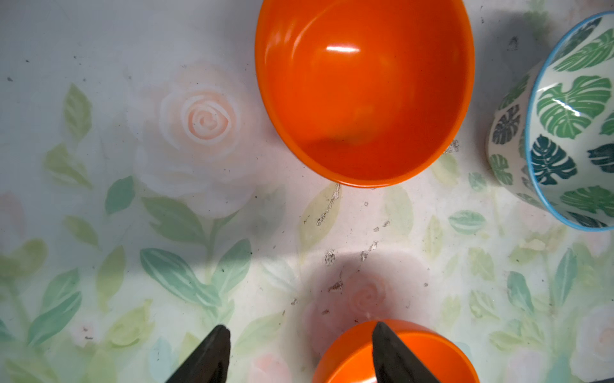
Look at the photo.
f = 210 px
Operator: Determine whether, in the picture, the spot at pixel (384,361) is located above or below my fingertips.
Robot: In the picture, the spot at pixel (384,361) is below the fingertips.
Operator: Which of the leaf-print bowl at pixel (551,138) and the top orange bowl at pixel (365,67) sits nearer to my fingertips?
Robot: For the leaf-print bowl at pixel (551,138) versus the top orange bowl at pixel (365,67), the item nearer the tool tip is the top orange bowl.
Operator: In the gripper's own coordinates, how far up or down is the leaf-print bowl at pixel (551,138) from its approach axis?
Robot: For the arm to point straight at the leaf-print bowl at pixel (551,138), its up/down shift in the gripper's own frame is 0.051 m up.
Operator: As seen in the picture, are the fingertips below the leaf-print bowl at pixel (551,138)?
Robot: Yes.
